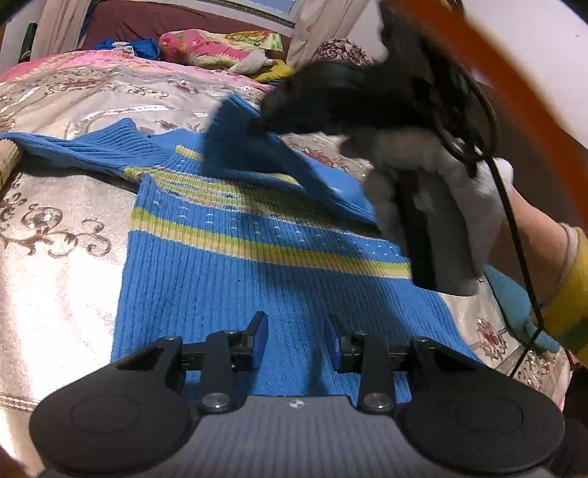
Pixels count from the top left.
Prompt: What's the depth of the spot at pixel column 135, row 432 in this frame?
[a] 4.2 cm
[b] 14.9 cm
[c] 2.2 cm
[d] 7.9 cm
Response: a

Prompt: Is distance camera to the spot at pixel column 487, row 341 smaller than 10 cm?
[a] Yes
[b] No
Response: b

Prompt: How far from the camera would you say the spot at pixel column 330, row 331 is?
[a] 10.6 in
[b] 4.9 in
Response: b

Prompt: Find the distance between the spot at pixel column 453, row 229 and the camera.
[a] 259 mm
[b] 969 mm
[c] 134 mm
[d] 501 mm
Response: c

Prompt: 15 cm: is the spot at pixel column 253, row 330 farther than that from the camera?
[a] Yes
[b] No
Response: b

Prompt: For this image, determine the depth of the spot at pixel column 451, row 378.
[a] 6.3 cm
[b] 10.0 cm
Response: a

